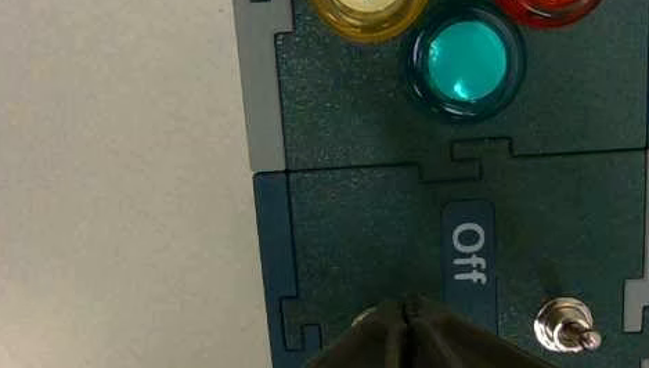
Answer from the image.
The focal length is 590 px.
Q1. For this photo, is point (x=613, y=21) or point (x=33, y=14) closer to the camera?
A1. point (x=613, y=21)

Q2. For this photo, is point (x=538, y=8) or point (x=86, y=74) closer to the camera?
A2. point (x=538, y=8)

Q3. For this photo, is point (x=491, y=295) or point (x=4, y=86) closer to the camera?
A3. point (x=491, y=295)

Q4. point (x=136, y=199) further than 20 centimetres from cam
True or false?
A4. True.

